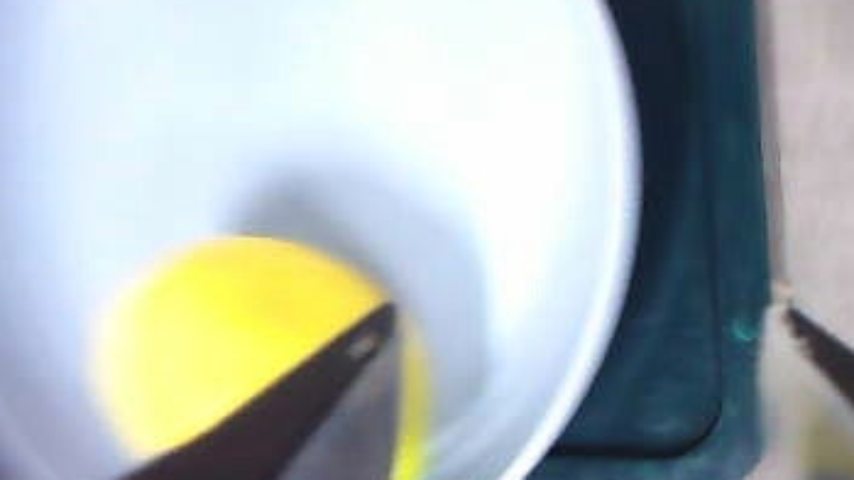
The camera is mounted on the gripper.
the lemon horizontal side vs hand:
left
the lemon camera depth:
22.5 centimeters
